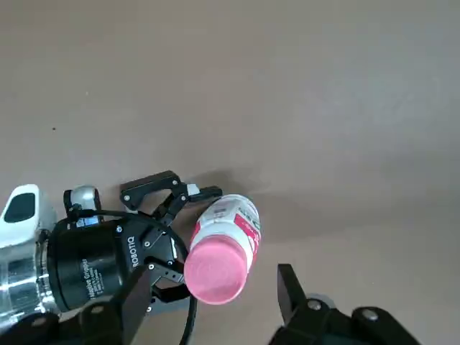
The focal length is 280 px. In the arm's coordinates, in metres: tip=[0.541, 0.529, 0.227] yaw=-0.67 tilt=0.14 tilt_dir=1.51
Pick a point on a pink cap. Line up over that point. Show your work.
Pink cap: at (216, 265)
Where the gripper would land: (218, 264)
Gap right in the image ≈ -0.001 m
Gap up in the image ≈ -0.001 m
Image right, in the arm's axes = (cos(yaw), sin(yaw)) = (cos(-0.67), sin(-0.67)) = (0.784, -0.621)
Image up, in the arm's axes = (-sin(yaw), cos(yaw)) = (0.621, 0.784)
Move = gap right × image right + gap up × image up = -0.001 × (0.784, -0.621) + (-0.001) × (0.621, 0.784) = (-0.001, 0.000) m
Goal = tip + move = (0.541, 0.529) + (-0.001, 0.000) = (0.540, 0.529) m
Distance to move = √((-0.001)² + 0.000²) = 0.001 m
Lined up to begin with (within 0.02 m)? 0.001 < 0.02, so yes
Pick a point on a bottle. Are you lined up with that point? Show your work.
Bottle: at (226, 238)
Where the gripper would land: (218, 264)
Gap right in the image ≈ 0.003 m
Gap up in the image ≈ 0.012 m
Image right, in the arm's axes = (cos(yaw), sin(yaw)) = (cos(-0.67), sin(-0.67)) = (0.784, -0.621)
Image up, in the arm's axes = (-sin(yaw), cos(yaw)) = (0.621, 0.784)
Move = gap right × image right + gap up × image up = 0.003 × (0.784, -0.621) + 0.012 × (0.621, 0.784) = (0.010, 0.008) m
Goal = tip + move = (0.541, 0.529) + (0.010, 0.008) = (0.551, 0.537) m
Distance to move = √(0.010² + 0.008²) = 0.013 m
Lined up (within 0.02 m)? 0.013 < 0.02, so yes
